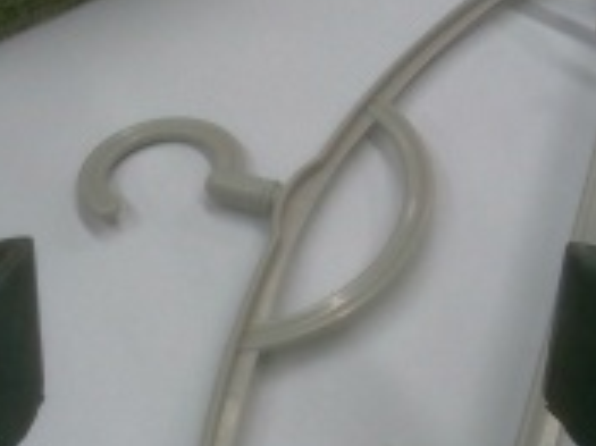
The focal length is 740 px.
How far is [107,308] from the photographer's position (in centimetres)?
25.1

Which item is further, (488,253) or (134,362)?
(488,253)

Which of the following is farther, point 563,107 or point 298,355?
point 563,107

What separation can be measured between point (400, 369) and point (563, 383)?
0.436 ft

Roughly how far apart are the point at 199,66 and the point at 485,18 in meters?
0.129

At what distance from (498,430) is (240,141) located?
0.484 ft

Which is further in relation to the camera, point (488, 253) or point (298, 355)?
point (488, 253)

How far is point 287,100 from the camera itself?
31.3 centimetres

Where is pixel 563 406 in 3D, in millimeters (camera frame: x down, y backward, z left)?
(24, -100, -34)

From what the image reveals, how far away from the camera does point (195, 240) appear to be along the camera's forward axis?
0.879 ft

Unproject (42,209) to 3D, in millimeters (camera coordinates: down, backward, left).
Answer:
(-5, -282, 100)

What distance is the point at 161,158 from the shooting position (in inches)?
11.68

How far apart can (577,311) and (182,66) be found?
0.263 metres

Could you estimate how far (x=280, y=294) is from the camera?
9.91 inches

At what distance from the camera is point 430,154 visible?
0.288m

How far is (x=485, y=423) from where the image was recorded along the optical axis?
0.719 ft

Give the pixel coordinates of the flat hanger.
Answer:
[359,267]

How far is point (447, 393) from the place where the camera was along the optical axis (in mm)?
226
